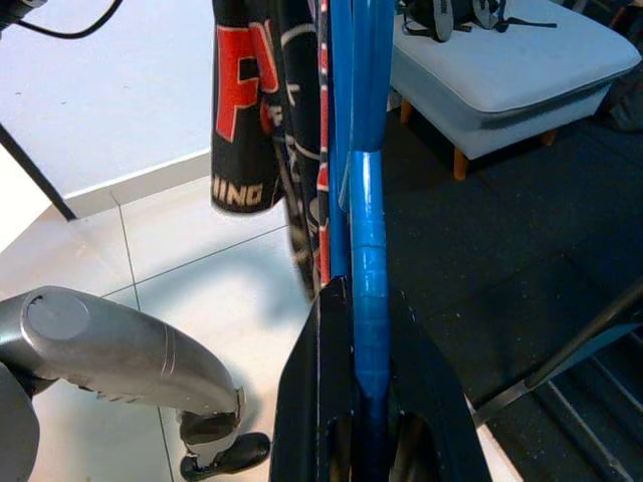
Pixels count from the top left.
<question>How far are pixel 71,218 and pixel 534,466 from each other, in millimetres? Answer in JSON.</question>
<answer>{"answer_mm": 1437}</answer>
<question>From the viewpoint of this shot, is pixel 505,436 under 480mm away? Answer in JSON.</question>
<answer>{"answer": false}</answer>
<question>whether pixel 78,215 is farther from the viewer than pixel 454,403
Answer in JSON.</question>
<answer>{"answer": true}</answer>
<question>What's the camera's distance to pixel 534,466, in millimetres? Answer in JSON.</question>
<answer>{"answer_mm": 802}</answer>
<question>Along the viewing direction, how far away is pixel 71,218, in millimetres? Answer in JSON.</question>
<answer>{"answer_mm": 1320}</answer>
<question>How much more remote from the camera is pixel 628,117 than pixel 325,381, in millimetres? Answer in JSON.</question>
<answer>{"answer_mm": 1243}</answer>
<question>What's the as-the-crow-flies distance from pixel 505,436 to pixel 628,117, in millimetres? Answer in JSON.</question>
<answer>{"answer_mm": 1110}</answer>
